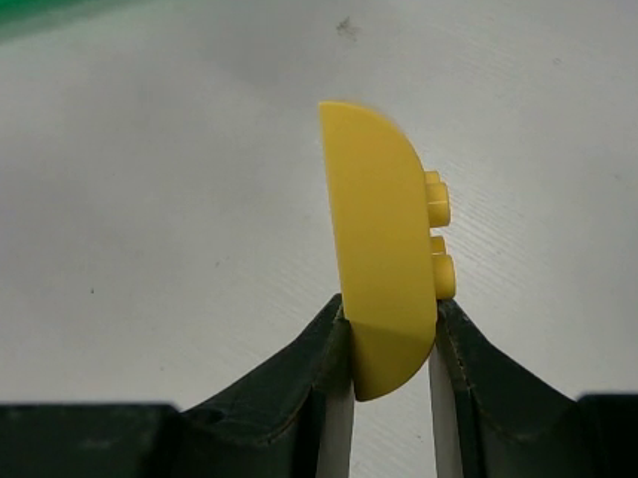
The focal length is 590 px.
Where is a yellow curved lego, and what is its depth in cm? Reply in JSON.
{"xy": [394, 268], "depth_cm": 12.0}
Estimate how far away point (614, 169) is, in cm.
33.7
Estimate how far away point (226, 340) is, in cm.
34.2
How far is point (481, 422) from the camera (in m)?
0.070
